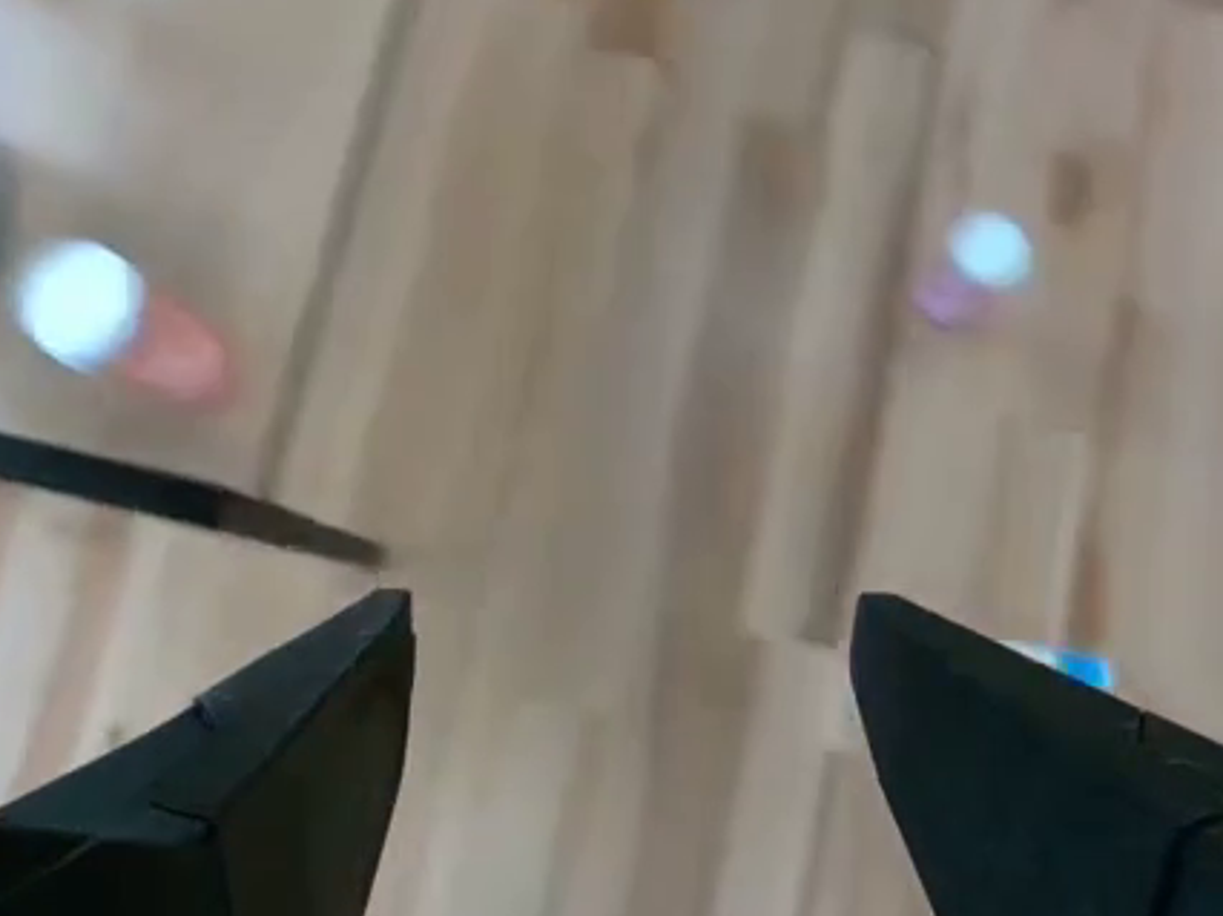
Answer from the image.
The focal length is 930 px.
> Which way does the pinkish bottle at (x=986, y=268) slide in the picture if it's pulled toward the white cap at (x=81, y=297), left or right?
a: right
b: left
b: left
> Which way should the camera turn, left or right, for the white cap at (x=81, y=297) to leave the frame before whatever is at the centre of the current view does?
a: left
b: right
b: right
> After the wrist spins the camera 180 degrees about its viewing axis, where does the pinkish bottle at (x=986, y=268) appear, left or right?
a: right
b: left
b: left
